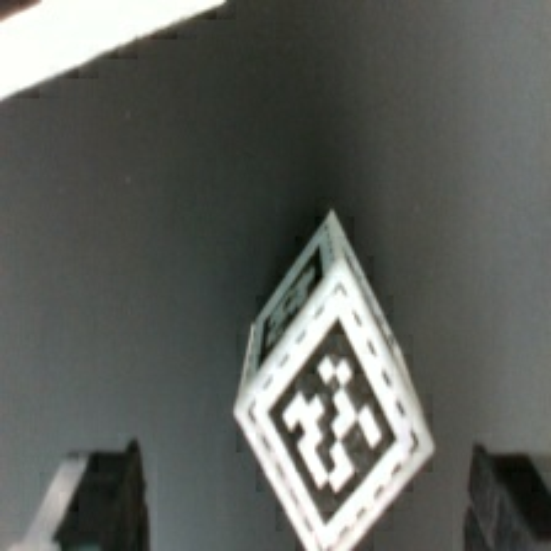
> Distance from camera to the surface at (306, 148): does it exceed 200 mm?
No
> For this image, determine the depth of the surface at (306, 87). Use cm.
10.4 cm
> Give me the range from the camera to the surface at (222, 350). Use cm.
11.5 cm
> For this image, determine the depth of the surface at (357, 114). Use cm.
10.4 cm
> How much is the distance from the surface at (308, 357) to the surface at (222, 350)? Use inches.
1.6 in
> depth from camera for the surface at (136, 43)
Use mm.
104 mm
